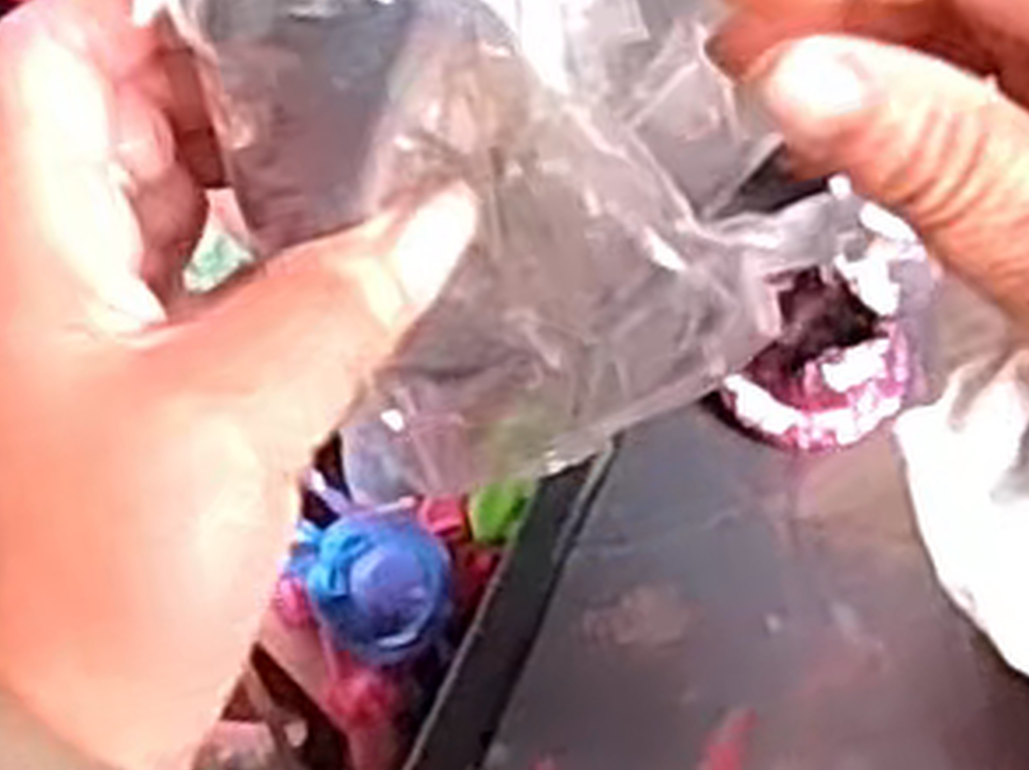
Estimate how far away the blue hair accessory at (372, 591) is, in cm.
66.3
